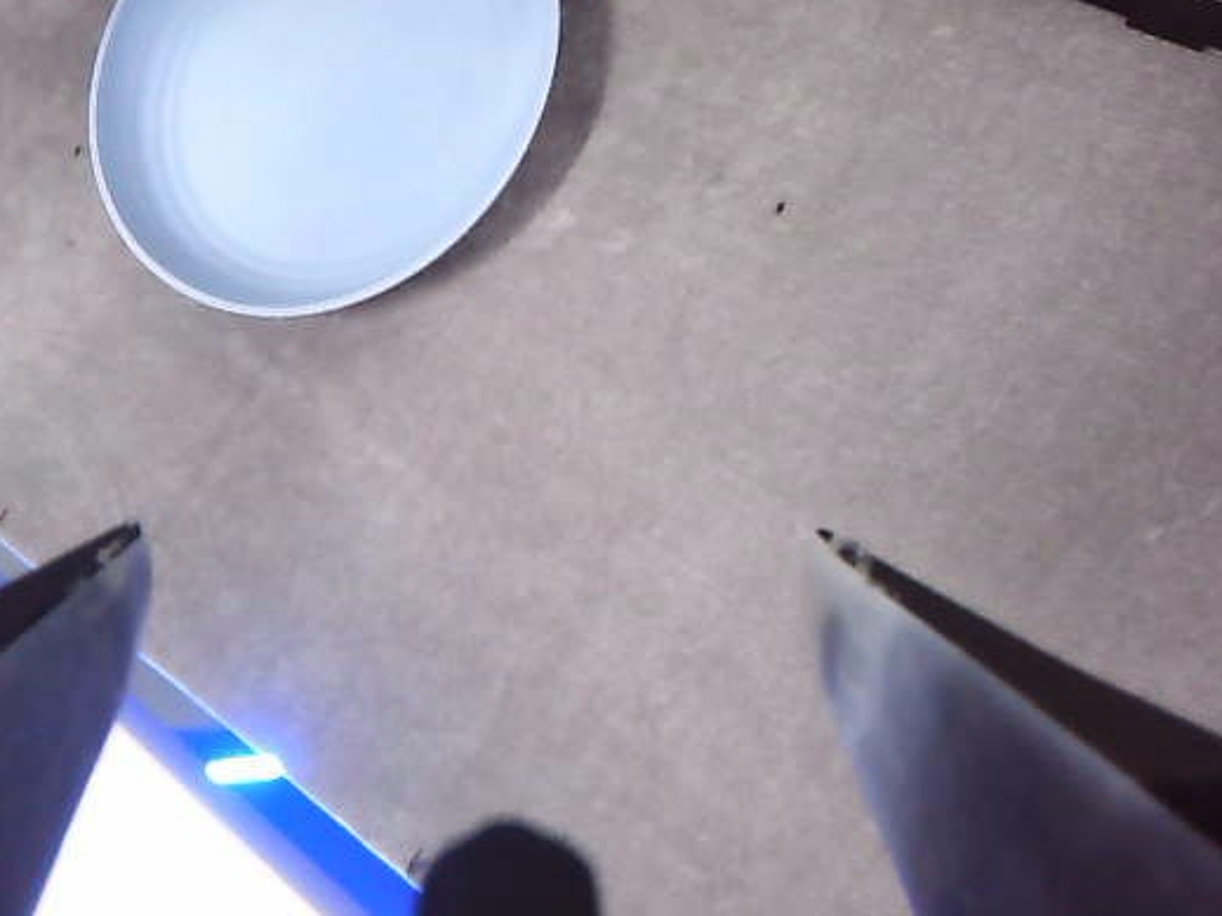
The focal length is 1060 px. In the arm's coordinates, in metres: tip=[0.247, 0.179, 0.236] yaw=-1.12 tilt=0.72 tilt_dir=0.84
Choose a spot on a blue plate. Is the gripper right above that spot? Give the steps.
Blue plate: pixel (330, 67)
Going straight down, the gripper lands at: (714, 621)
Offset right in the image ≈ -0.140 m
Offset up in the image ≈ 0.216 m
Image right, in the arm's axes = (cos(yaw), sin(yaw)) = (cos(-1.12), sin(-1.12)) = (0.436, -0.900)
Image up, in the arm's axes = (-sin(yaw), cos(yaw)) = (0.900, 0.436)
Move = offset right × image right + offset up × image up = -0.140 × (0.436, -0.900) + 0.216 × (0.900, 0.436) = (0.133, 0.220) m
Goal = tip + move = (0.247, 0.179) + (0.133, 0.220) = (0.380, 0.399) m
Distance to move = √(0.133² + 0.220²) = 0.257 m
Lined up (within 0.02 m)? 0.257 ≥ 0.02, so no
